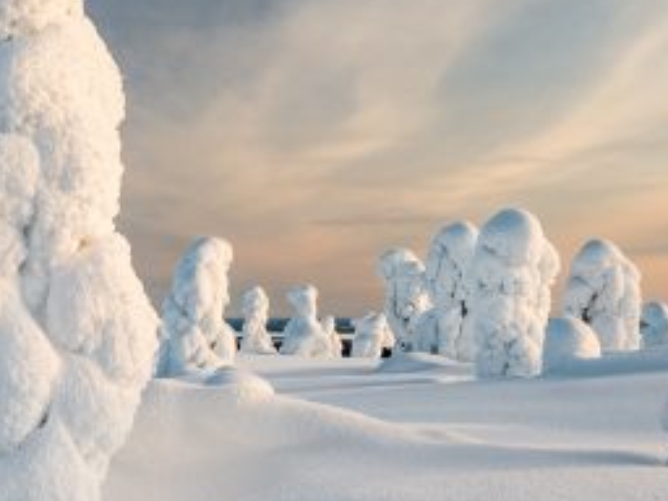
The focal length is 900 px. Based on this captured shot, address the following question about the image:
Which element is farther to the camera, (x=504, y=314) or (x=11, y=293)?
(x=504, y=314)

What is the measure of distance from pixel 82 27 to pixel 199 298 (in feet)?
81.4

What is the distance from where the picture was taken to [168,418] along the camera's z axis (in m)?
8.59

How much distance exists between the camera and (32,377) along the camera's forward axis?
615 centimetres

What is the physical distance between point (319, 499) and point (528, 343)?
19.5m

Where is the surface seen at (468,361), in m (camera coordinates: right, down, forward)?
(4.59, 3.82, 33.99)

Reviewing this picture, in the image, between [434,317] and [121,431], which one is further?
[434,317]

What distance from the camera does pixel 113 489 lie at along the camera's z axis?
7705mm

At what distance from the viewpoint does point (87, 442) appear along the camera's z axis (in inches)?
256

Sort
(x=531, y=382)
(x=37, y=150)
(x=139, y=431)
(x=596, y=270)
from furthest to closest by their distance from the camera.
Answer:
(x=596, y=270), (x=531, y=382), (x=139, y=431), (x=37, y=150)

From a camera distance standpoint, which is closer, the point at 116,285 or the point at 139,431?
the point at 116,285

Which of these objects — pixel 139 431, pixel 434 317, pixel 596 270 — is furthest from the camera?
pixel 434 317

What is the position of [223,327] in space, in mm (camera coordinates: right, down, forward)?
(-4636, 3101, 37342)

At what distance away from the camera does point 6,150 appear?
6094 millimetres

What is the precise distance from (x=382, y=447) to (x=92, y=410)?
131 inches

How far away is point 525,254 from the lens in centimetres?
2651

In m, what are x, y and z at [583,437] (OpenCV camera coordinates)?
(3.48, 2.61, 14.13)

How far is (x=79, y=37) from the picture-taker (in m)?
6.64

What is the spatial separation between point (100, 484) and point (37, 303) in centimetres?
149

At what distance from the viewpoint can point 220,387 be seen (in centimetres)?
926

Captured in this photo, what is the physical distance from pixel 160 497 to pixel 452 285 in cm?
2839

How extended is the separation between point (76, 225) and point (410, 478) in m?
3.35

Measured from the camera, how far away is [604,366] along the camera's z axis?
21391 millimetres
